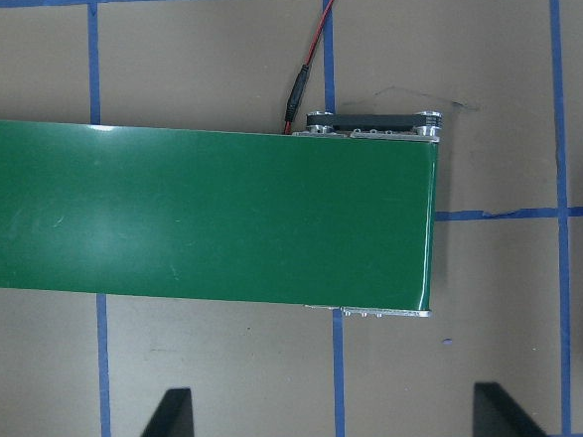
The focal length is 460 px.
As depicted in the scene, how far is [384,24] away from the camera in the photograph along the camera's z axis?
474 mm

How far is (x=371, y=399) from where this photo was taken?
478 millimetres

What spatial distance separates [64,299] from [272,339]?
0.220 meters

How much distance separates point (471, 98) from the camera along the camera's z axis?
1.558 ft

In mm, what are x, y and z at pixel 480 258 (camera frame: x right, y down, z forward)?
(197, 42, 477)

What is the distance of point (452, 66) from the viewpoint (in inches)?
18.68

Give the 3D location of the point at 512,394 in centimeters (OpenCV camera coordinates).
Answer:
(23.3, 18.6, 47.8)

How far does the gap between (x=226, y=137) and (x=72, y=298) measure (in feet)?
0.788

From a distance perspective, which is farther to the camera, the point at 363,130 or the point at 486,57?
the point at 486,57

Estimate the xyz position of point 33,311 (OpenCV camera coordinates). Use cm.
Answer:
(-26.8, 9.7, 48.0)

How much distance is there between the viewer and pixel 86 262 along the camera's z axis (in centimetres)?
41.3

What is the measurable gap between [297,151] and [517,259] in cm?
26.3

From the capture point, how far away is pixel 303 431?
1.572 feet

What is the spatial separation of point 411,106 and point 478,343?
257 mm

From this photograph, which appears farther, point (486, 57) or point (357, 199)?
point (486, 57)

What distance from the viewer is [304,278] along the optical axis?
0.408 metres

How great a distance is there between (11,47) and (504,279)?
0.566 m

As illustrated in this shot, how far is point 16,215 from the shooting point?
0.413 m

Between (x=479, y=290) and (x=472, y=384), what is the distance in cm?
10.0

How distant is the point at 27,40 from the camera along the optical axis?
47.8 cm
